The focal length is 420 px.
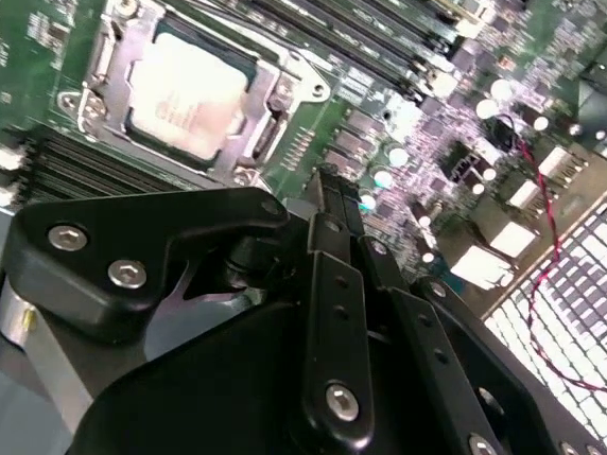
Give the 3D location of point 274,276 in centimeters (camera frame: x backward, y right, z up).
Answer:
(-11.0, -0.8, -1.3)

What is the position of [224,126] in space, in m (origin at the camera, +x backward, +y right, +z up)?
(-0.180, -0.034, 0.043)

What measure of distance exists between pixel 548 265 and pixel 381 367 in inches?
4.99

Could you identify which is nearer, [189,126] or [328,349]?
[328,349]

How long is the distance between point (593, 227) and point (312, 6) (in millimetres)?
140

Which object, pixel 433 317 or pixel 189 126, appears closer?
pixel 433 317

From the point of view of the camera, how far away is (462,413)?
71mm

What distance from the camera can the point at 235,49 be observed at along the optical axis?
16.7 centimetres

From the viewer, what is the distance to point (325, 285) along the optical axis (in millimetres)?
86

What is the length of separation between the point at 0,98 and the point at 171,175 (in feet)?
0.260

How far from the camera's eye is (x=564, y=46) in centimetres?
17.2

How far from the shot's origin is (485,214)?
0.199 meters

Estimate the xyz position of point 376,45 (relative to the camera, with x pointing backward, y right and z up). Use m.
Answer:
(-0.168, 0.029, 0.073)

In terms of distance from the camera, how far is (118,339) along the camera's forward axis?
71mm

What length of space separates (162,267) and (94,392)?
0.023 metres

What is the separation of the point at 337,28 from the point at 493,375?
135 mm

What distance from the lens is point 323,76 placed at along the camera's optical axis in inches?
6.92

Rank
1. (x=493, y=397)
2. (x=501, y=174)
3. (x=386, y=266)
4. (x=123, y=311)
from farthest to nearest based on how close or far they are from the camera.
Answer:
1. (x=501, y=174)
2. (x=386, y=266)
3. (x=493, y=397)
4. (x=123, y=311)

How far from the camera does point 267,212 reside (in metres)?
0.110

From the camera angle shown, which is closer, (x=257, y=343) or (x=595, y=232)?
(x=257, y=343)

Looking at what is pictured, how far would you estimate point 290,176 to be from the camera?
0.657 ft

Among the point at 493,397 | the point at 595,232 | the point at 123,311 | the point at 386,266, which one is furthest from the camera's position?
the point at 595,232

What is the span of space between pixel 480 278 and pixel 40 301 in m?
0.178
